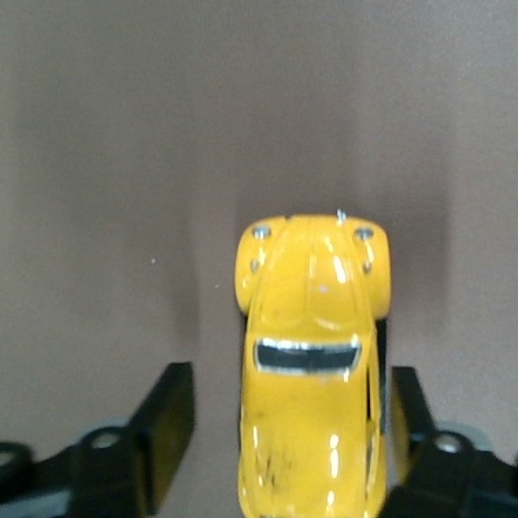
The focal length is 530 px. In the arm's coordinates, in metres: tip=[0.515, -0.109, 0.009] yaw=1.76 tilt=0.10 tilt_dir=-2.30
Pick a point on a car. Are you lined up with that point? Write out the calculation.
Car: pixel (313, 374)
Where the gripper would land: (294, 391)
Error right in the picture ≈ 0.008 m
Error up in the picture ≈ 0.018 m
Picture right, in the arm's axes = (cos(yaw), sin(yaw)) = (cos(1.76), sin(1.76)) = (-0.188, 0.982)
Picture up, in the arm's axes = (-sin(yaw), cos(yaw)) = (-0.982, -0.188)
Move = error right · picture right + error up · picture up = 0.008 · (-0.188, 0.982) + 0.018 · (-0.982, -0.188) = (-0.019, 0.004) m
Goal = tip + move = (0.515, -0.109) + (-0.019, 0.004) = (0.496, -0.105) m
Distance to move = √((-0.019)² + 0.004²) = 0.019 m
Lined up (within 0.02 m)? 0.019 < 0.02, so yes
